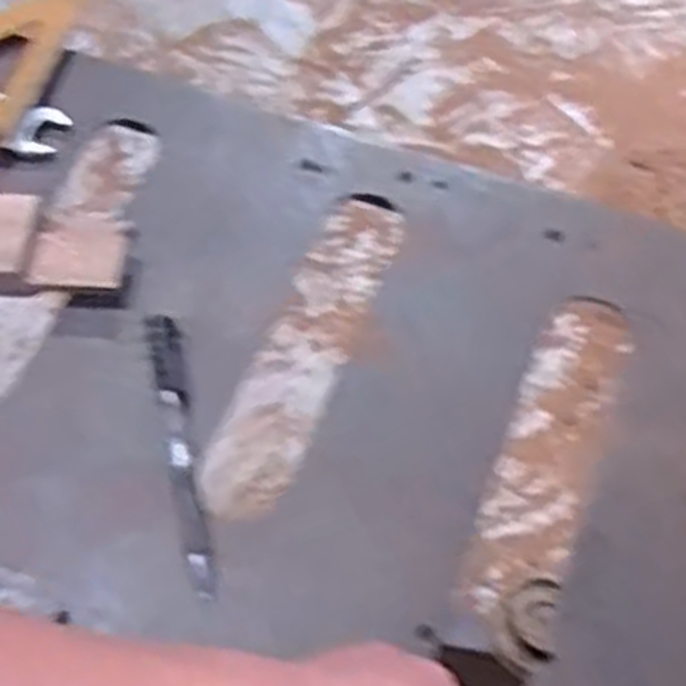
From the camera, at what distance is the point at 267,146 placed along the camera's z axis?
62.3 cm

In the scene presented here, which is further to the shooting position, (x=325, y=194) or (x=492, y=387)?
(x=325, y=194)

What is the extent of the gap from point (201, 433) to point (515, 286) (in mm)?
172

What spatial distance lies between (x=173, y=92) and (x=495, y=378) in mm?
261

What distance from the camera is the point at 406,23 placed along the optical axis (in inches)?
67.36

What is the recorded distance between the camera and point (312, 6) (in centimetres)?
175.0

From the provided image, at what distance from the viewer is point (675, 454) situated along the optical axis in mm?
521

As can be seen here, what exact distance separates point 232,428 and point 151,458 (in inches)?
1.58

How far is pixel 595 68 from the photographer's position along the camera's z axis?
1.674m

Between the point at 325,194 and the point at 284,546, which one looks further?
the point at 325,194

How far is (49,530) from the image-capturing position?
514mm

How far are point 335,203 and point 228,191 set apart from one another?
0.061 m

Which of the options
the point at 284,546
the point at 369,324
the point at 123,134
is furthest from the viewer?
the point at 123,134

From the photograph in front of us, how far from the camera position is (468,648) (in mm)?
488

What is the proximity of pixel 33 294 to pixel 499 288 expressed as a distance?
237mm

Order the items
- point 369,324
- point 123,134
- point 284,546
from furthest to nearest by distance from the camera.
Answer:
point 123,134 → point 369,324 → point 284,546

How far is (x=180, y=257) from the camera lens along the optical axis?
0.584 m

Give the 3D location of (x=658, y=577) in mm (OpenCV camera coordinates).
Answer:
(136, 99, 499)

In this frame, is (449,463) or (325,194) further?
(325,194)

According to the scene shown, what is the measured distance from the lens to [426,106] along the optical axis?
1.653 m

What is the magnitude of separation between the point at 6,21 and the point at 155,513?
314 millimetres

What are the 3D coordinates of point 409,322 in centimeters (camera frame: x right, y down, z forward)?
(3.4, -1.1, 56.8)

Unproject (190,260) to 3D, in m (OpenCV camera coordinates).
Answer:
(-0.080, -0.044, 0.584)
